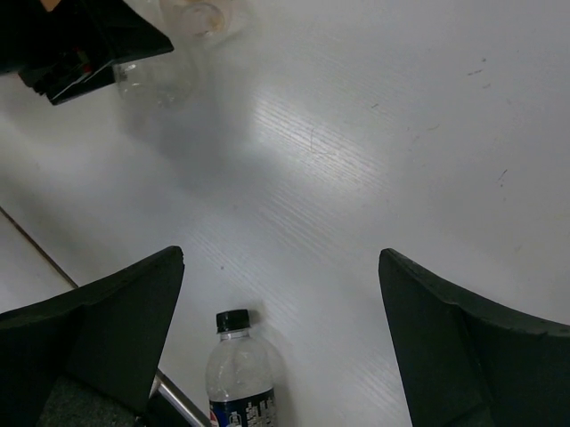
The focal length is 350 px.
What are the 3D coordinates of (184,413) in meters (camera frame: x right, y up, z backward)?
(-0.111, -0.208, -0.356)

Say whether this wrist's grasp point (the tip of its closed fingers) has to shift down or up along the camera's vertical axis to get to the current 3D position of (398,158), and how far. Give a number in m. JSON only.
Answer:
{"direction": "up", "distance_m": 0.063}

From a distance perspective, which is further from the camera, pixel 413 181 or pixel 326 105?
pixel 326 105

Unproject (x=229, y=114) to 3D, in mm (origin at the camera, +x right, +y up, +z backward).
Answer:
(-64, 98, -354)

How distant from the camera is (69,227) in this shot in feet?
1.405

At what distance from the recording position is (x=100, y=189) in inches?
16.25

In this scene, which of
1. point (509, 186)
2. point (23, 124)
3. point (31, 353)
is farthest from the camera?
point (23, 124)

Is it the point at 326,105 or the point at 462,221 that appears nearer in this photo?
the point at 462,221

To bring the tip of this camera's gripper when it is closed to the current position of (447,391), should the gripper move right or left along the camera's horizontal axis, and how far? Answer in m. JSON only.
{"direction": "right", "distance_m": 0.043}

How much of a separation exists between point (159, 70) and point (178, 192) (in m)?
0.141

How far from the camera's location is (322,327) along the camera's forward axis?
12.17 inches

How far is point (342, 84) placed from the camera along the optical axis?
0.313 meters

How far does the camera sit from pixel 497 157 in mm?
266

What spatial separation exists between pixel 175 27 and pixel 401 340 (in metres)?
0.398

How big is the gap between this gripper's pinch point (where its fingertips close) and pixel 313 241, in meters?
0.169

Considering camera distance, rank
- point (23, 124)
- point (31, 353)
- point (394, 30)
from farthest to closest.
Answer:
point (23, 124)
point (394, 30)
point (31, 353)

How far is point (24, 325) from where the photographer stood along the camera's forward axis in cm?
6.7

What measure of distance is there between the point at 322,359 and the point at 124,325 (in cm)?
24.3

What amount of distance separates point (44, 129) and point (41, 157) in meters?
0.038

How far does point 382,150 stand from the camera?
0.298m

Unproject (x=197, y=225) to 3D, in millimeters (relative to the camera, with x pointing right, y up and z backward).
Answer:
(-99, -15, -361)

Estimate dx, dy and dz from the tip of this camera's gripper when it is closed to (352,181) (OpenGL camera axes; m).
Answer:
(0.058, 0.044, -0.157)

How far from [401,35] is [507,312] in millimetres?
281

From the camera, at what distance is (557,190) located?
0.826ft

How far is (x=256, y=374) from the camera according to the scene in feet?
0.966

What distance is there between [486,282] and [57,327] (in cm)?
27.8

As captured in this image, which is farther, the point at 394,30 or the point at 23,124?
the point at 23,124
